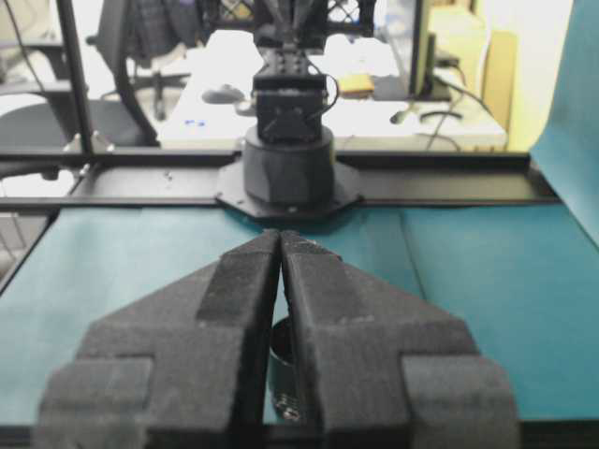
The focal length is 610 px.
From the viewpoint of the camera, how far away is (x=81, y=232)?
629 mm

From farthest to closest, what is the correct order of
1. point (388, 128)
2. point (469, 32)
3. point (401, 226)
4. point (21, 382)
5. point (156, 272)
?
point (469, 32), point (388, 128), point (401, 226), point (156, 272), point (21, 382)

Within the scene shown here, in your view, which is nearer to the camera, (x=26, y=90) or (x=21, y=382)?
(x=21, y=382)

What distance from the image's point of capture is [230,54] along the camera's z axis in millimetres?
1478

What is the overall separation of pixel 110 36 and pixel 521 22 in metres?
1.19

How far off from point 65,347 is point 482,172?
0.53 m

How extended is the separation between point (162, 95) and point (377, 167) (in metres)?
2.57

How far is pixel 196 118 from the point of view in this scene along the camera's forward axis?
1.09 meters

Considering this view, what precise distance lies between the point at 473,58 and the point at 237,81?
0.92m

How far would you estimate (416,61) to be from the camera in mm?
1179

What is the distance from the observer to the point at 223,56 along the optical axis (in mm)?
1458

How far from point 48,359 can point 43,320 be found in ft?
0.17

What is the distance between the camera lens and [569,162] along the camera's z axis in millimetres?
672

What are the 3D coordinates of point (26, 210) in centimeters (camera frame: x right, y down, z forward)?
(-30.2, -2.6, 68.3)

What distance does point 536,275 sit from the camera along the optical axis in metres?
0.56

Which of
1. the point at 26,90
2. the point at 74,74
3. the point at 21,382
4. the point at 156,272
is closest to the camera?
the point at 21,382

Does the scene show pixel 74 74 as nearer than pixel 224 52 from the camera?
Yes

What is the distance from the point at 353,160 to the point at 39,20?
261.5cm

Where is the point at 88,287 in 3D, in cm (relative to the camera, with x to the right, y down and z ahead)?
(-18.6, 4.9, 54.7)

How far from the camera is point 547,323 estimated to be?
1.637ft

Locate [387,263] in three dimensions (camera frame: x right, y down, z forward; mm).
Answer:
(87, 28, 572)

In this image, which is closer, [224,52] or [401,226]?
[401,226]

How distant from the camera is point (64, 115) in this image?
133.5 cm
